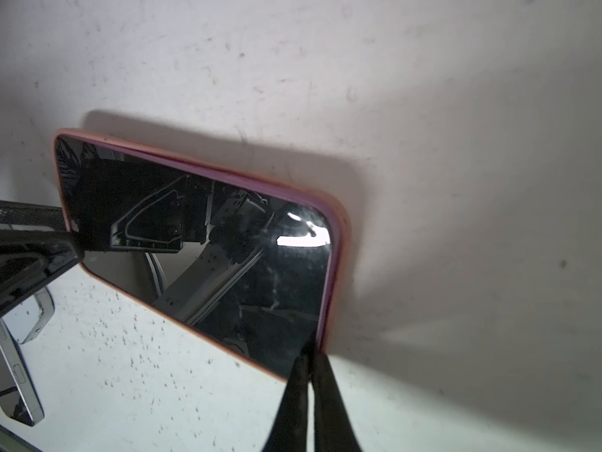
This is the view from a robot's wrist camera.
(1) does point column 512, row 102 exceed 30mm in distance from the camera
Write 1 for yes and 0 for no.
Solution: 1
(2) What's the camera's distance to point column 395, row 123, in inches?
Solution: Estimated at 2.9in.
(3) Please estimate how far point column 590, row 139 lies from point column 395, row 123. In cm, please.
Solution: Straight line: 4.5cm.
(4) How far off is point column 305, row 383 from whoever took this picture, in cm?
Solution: Point column 305, row 383 sits about 7.8cm away.
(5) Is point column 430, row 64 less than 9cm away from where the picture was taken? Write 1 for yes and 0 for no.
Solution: 1
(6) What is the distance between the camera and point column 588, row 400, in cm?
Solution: About 7.0cm from the camera.
